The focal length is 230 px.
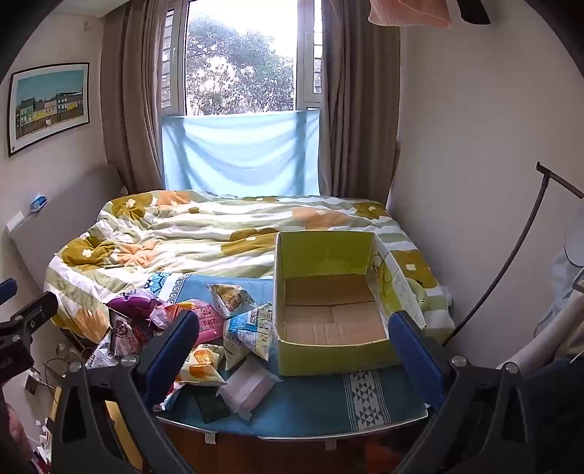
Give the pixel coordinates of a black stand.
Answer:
(511,255)

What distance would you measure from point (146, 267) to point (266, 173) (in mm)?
1127

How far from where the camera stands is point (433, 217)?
1.065m

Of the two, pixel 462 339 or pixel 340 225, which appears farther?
pixel 340 225

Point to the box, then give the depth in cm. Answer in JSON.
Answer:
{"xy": [329, 299], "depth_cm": 52.9}

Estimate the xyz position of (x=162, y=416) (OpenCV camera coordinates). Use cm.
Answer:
(-23.0, 29.3, 26.4)

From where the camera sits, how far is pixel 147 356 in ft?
0.228

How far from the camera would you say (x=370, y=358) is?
0.328m

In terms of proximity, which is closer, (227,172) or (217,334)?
(217,334)

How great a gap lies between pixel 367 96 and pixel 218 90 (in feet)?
3.525

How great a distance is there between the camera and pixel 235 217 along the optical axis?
1.214 m

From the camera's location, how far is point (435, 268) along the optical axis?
1.038 m

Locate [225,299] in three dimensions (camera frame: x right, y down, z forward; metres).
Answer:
(-0.134, 0.099, 0.428)

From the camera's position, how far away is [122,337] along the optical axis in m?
0.320

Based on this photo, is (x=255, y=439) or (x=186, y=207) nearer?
(x=255, y=439)

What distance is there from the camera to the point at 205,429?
10.39 inches

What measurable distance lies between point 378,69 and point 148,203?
1781mm

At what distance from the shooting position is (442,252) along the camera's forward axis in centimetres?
98.2

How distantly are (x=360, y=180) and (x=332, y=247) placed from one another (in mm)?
1232
